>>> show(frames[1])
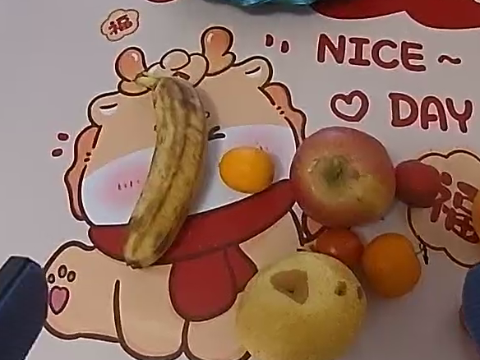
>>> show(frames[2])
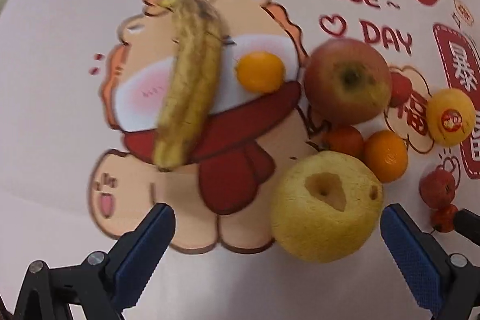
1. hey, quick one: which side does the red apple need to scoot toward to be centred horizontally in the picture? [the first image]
left
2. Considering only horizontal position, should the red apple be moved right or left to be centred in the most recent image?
left
